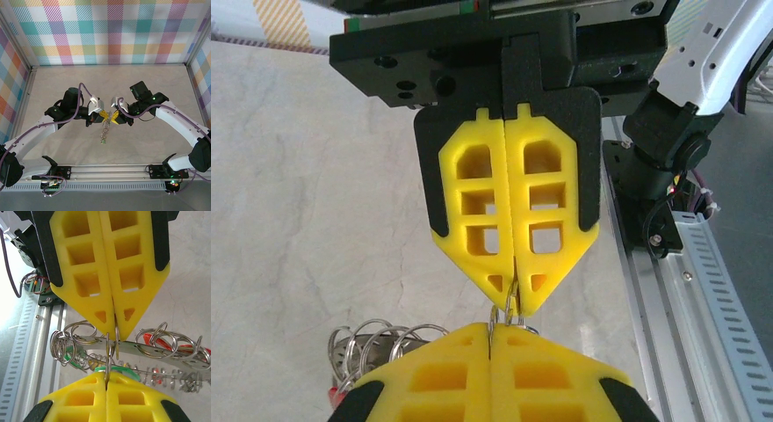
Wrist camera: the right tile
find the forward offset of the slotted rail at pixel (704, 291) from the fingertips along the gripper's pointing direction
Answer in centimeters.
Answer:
23.5 cm
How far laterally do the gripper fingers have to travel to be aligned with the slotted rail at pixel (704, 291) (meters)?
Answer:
right by 0.242 m
